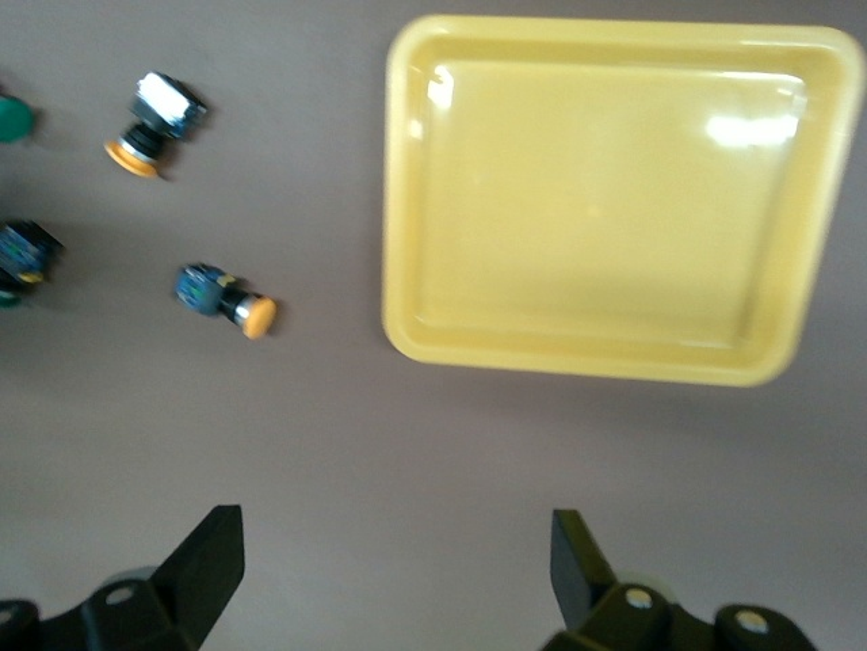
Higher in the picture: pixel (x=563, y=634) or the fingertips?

The fingertips.

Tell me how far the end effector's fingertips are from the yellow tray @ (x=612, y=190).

About 0.344 meters.

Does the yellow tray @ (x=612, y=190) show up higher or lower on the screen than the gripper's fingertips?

Higher.

